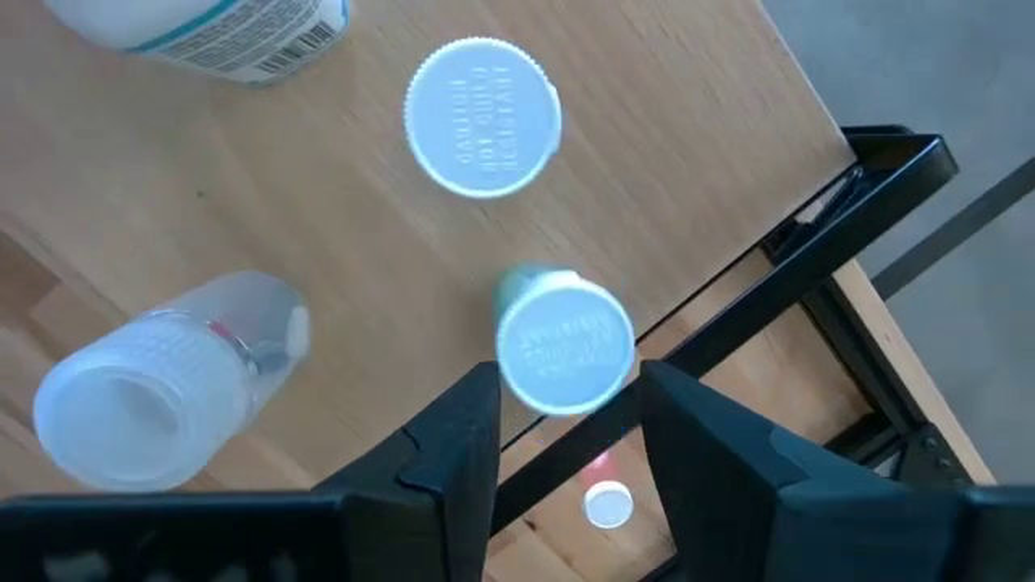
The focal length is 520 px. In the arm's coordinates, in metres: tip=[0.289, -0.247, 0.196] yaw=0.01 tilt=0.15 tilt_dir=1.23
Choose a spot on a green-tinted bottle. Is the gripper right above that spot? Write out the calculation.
Green-tinted bottle: at (565, 343)
Spot straight below the gripper: (578, 382)
Offset right in the picture: about -0.004 m
Offset up in the picture: about 0.010 m
Picture right, in the arm's axes = (cos(yaw), sin(yaw)) = (cos(0.01), sin(0.01)) = (1.000, 0.010)
Picture up, in the arm's axes = (-sin(yaw), cos(yaw)) = (-0.010, 1.000)
Move = offset right * picture right + offset up * picture up = -0.004 * (1.000, 0.010) + 0.010 * (-0.010, 1.000) = (-0.004, 0.010) m
Target = tip + move = (0.289, -0.247) + (-0.004, 0.010) = (0.285, -0.237) m
Distance to move = sqrt((-0.004)^2 + 0.010^2) = 0.011 m
Lined up (within 0.02 m)? 0.011 < 0.02, so yes
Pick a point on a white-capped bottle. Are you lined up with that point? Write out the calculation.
White-capped bottle: at (481, 117)
Spot straight below the gripper: (578, 382)
Offset right in the picture: about -0.018 m
Offset up in the picture: about 0.051 m
Picture right, in the arm's axes = (cos(yaw), sin(yaw)) = (cos(0.01), sin(0.01)) = (1.000, 0.010)
Picture up, in the arm's axes = (-sin(yaw), cos(yaw)) = (-0.010, 1.000)
Move = offset right * picture right + offset up * picture up = -0.018 * (1.000, 0.010) + 0.051 * (-0.010, 1.000) = (-0.019, 0.051) m
Target = tip + move = (0.289, -0.247) + (-0.019, 0.051) = (0.270, -0.196) m
Distance to move = sqrt((-0.019)^2 + 0.051^2) = 0.054 m
Lined up (within 0.02 m)? 0.054 >= 0.02, so no
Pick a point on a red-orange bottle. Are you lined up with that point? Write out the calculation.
Red-orange bottle: at (610, 505)
Spot straight below the gripper: (578, 382)
Offset right in the picture: about 0.044 m
Offset up in the picture: about -0.135 m
Picture right, in the arm's axes = (cos(yaw), sin(yaw)) = (cos(0.01), sin(0.01)) = (1.000, 0.010)
Picture up, in the arm's axes = (-sin(yaw), cos(yaw)) = (-0.010, 1.000)
Move = offset right * picture right + offset up * picture up = 0.044 * (1.000, 0.010) + (-0.135) * (-0.010, 1.000) = (0.045, -0.135) m
Target = tip + move = (0.289, -0.247) + (0.045, -0.135) = (0.334, -0.382) m
Distance to move = sqrt(0.045^2 + (-0.135)^2) = 0.142 m
Lined up (within 0.02 m)? 0.142 >= 0.02, so no
